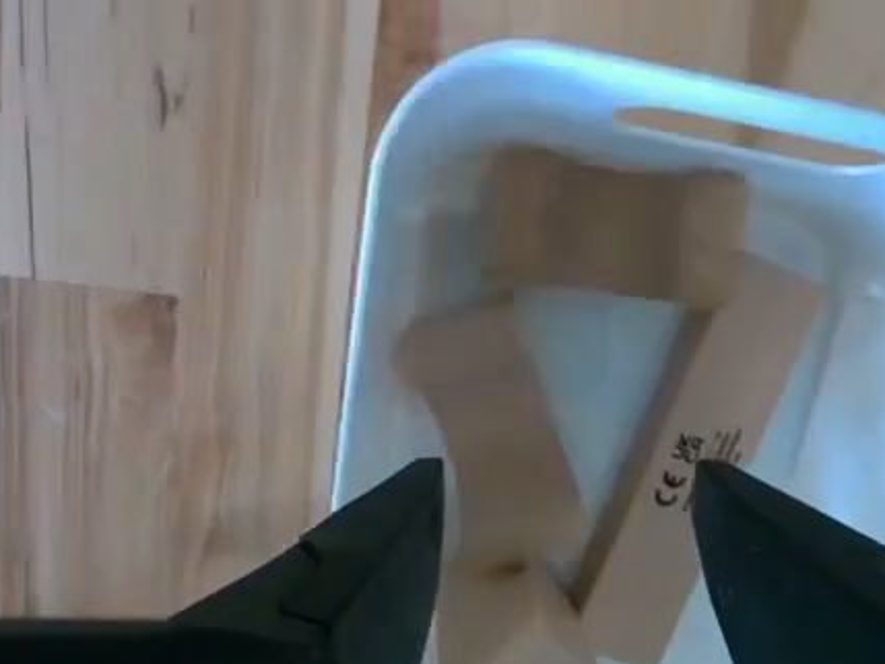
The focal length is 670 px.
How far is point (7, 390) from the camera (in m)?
0.177
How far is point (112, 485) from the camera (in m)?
0.186
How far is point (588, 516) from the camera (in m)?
0.205
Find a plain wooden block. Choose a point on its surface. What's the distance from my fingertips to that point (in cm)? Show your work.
Where the fingertips would meet: pixel (580, 494), depth ≈ 11.0 cm
Plain wooden block: pixel (640, 566), depth ≈ 19.4 cm
Forward = object depth - fingertip depth = 19.4 - 11.0 = 8.4 cm
Right of the fingertips ≈ 2.5 cm
Down from the fingertips ≈ 3.6 cm
Total distance = √(forward² + right² + down²) = √(8.4² + 2.5² + 3.6²) = 9.5 cm
